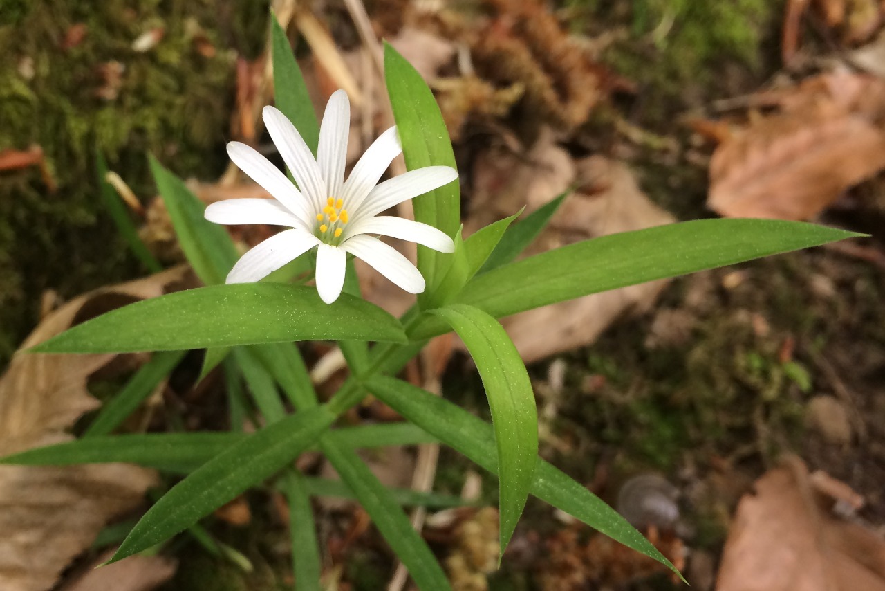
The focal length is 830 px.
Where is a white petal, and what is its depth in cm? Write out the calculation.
Position in the image: (403, 231)
Endpoints: (345, 226), (454, 243)
Span in pixels = √((454 − 345)² + (243 − 226)²) = 110 px
Real span ≈ 1.0 cm
Distance = focal length × real span ÷ span in pixels = 830 × 1.0 ÷ 110 = 7.5 cm
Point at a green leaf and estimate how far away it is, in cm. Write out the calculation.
Position in the image: (628, 261)
Endpoints: (416, 325), (855, 233)
Span in pixels = √((855 − 416)² + (325 − 233)²) = 449 px
Real span ≈ 4.7 cm
Distance = focal length × real span ÷ span in pixels = 830 × 4.7 ÷ 449 = 8.7 cm
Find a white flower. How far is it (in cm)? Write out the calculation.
Position in the image: (331, 204)
Endpoints: (209, 205), (449, 237)
Span in pixels = √((449 − 209)² + (237 − 205)²) = 242 px
Real span ≈ 2.4 cm
Distance = focal length × real span ÷ span in pixels = 830 × 2.4 ÷ 242 = 8.2 cm
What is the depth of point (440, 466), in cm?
13.0
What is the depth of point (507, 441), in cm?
7.7
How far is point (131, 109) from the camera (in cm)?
12.5
